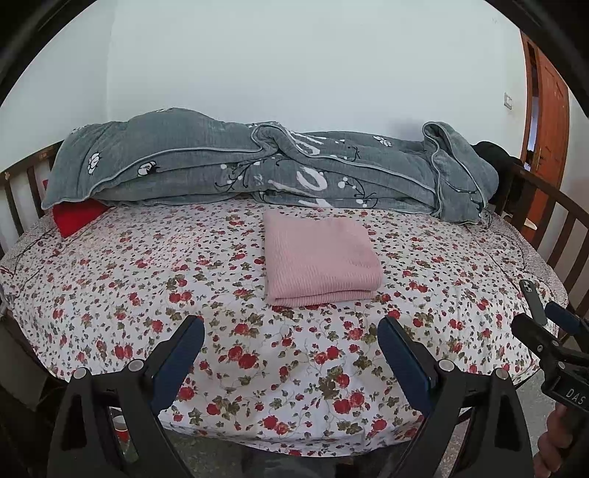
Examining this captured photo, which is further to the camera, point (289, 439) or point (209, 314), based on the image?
point (209, 314)

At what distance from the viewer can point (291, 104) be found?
2.612 feet

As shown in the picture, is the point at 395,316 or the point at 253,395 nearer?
the point at 253,395

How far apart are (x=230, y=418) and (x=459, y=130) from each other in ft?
4.651

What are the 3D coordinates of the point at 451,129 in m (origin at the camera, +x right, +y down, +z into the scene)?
(0.645, -0.506, 0.627)

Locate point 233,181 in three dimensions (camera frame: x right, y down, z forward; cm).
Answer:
(-17.1, -22.0, 63.5)

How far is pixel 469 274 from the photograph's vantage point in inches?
16.12

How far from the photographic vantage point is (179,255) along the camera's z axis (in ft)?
1.439

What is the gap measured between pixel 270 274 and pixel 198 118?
0.630 m

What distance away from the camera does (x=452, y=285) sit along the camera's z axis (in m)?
0.372

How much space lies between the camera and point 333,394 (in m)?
0.250

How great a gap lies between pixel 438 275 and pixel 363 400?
0.308 metres

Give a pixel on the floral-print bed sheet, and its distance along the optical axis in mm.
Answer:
[147,279], 370 mm

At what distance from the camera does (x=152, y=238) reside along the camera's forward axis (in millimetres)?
500

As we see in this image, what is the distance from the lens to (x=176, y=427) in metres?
0.210

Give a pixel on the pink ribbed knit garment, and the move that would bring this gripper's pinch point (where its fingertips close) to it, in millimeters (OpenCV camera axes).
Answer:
(322, 257), offset (52, -31, 234)

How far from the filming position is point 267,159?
0.639 metres

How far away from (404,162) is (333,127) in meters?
0.366

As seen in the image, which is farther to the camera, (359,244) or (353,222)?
(353,222)

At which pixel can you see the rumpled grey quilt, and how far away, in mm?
[236,162], 631 mm
